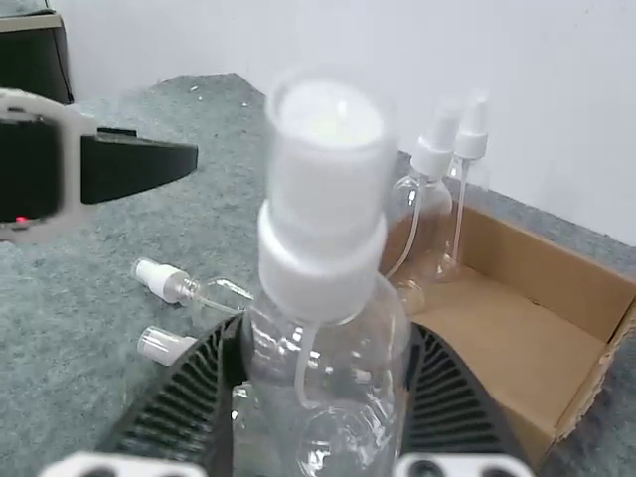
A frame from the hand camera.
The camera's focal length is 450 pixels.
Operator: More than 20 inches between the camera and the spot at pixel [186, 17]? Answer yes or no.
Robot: yes
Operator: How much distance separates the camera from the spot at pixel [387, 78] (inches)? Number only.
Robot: 21.7
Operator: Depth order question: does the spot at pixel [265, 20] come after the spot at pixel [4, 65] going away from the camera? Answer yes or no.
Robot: no
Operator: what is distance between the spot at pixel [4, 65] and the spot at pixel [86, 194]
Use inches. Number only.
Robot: 49.6
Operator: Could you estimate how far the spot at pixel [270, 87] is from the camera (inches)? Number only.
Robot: 27.5
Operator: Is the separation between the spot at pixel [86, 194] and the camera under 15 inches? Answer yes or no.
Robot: yes
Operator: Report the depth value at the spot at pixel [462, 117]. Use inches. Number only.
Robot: 12.0
